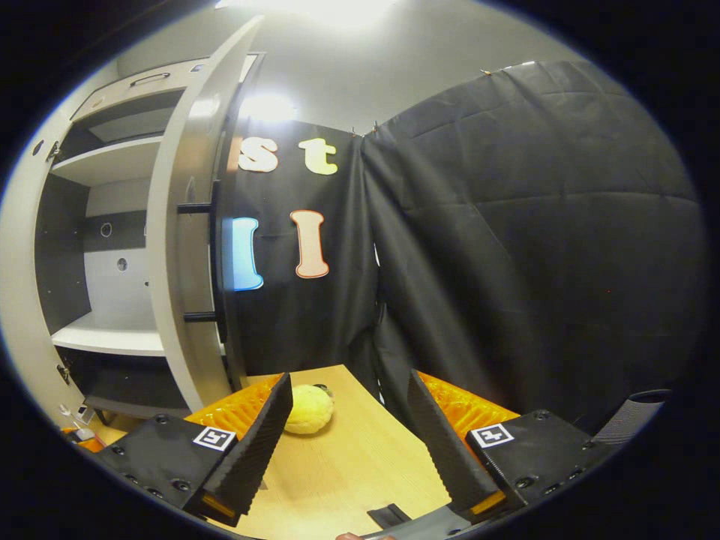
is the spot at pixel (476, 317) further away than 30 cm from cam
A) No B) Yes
B
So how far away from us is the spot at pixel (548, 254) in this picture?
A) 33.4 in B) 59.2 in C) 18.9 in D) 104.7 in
C
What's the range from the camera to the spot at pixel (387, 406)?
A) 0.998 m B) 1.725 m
A
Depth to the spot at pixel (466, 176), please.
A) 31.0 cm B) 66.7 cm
B
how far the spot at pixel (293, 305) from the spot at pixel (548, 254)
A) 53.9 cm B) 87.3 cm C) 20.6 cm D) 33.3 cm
B
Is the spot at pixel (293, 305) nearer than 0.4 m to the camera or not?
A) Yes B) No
B
